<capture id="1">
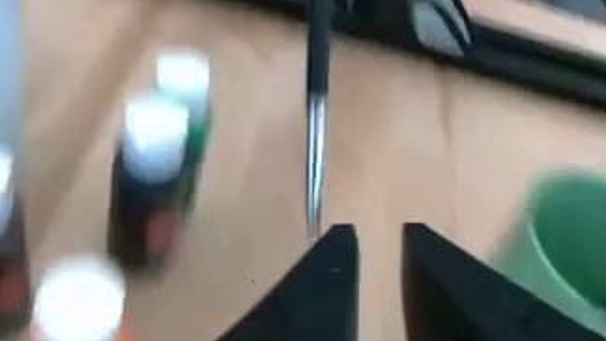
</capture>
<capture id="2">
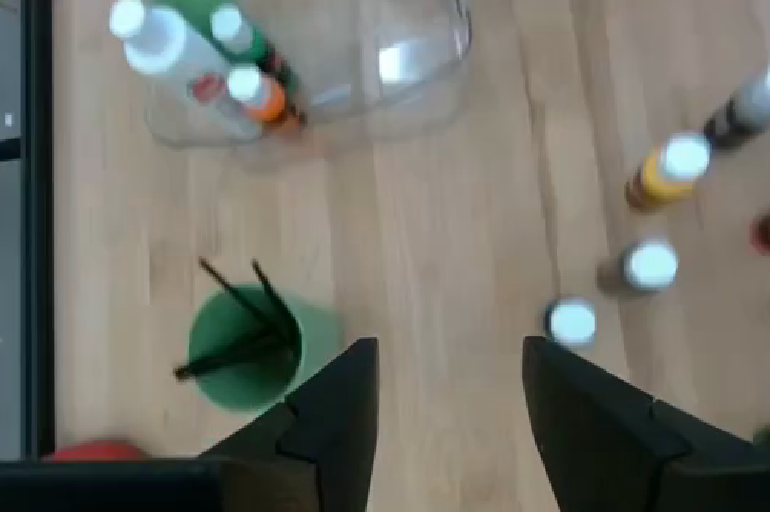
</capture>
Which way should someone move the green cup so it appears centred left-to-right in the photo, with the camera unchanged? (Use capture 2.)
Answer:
Right
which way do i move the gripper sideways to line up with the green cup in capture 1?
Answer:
Right
